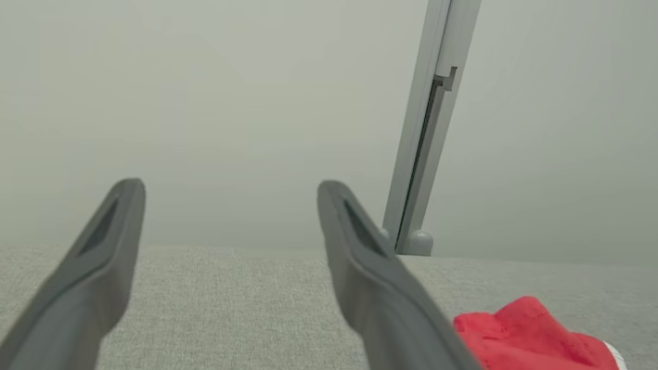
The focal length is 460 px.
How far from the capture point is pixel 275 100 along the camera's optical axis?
2.059 feet

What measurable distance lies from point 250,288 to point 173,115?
34.3 centimetres

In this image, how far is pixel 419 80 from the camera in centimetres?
66.0

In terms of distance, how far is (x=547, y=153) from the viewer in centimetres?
73.7

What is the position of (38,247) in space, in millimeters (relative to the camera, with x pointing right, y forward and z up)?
(-263, 378, -59)

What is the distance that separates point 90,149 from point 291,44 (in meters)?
0.322

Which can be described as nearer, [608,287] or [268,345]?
[268,345]

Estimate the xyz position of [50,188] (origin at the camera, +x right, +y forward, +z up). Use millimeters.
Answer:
(-410, 615, -8)

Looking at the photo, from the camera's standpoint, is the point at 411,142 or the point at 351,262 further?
the point at 411,142

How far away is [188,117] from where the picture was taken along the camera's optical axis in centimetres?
61.3

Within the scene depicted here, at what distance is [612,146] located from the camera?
750mm

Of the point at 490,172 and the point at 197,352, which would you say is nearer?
the point at 197,352

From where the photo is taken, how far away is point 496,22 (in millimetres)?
642

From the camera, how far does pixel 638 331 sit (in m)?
0.385

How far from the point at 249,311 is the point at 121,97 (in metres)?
0.399

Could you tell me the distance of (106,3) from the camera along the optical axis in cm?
53.2

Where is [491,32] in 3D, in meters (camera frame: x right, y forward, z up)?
(0.216, 0.647, 0.206)

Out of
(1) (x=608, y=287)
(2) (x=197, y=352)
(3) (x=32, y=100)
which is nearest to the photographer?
(2) (x=197, y=352)

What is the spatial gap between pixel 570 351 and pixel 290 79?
444mm

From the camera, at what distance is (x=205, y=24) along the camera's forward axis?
56.9cm

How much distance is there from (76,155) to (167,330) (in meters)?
0.422

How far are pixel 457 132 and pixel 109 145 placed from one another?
1.654 feet

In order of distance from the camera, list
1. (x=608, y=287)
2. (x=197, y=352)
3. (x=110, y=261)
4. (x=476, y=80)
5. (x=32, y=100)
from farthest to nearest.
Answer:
(x=476, y=80) > (x=32, y=100) > (x=608, y=287) > (x=197, y=352) > (x=110, y=261)
